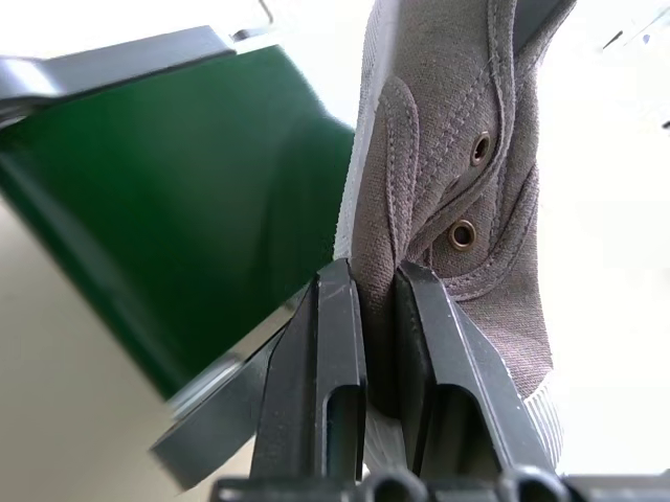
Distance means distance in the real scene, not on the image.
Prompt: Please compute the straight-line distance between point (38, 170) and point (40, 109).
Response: Approximately 18 mm.

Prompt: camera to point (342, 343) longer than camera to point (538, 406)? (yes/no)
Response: No.

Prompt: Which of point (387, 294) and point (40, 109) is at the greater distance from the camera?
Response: Point (40, 109).

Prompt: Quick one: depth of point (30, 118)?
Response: Approximately 111 mm.

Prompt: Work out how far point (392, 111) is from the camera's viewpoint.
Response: Approximately 89 mm.

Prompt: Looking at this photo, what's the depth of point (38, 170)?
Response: Approximately 109 mm.

